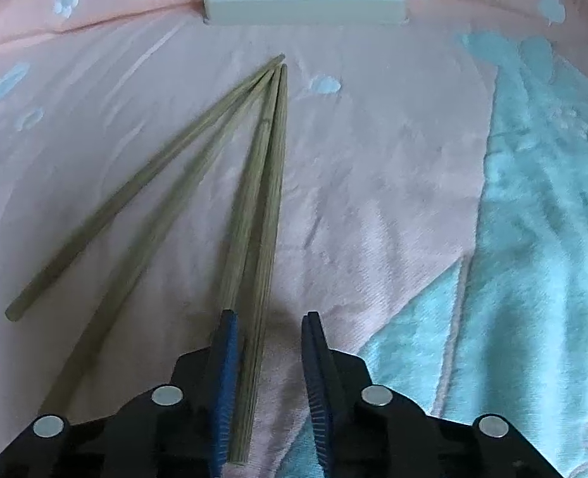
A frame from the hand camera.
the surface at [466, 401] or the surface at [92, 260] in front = surface at [466, 401]
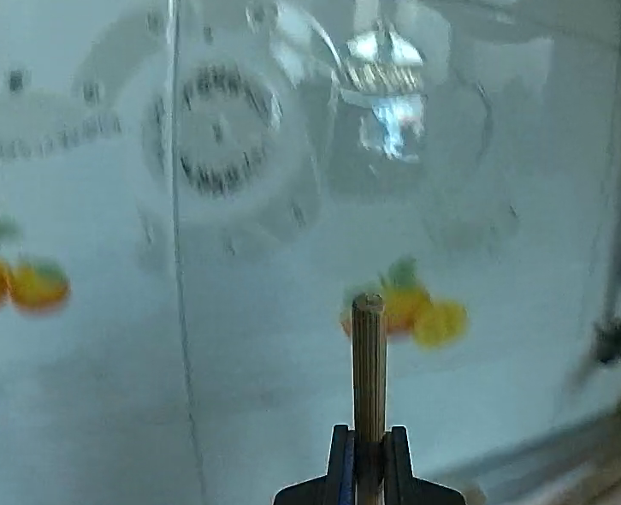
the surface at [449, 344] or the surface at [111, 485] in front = surface at [111, 485]
